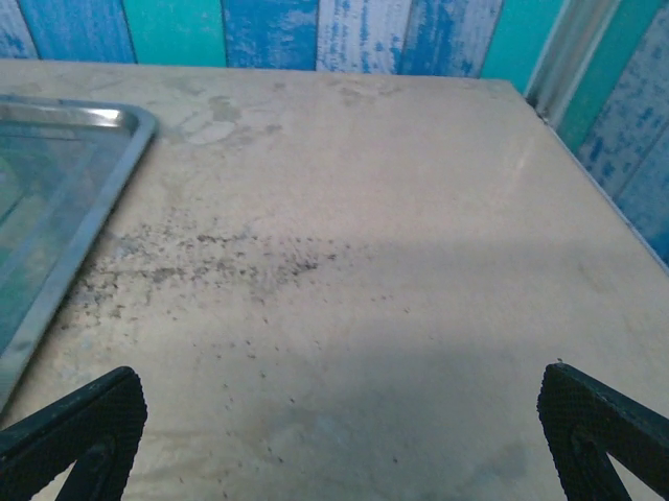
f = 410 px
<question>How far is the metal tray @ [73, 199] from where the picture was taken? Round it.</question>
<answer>11 in</answer>
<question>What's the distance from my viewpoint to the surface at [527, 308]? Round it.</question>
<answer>10 in</answer>
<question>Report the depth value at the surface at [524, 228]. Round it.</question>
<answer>11 in</answer>
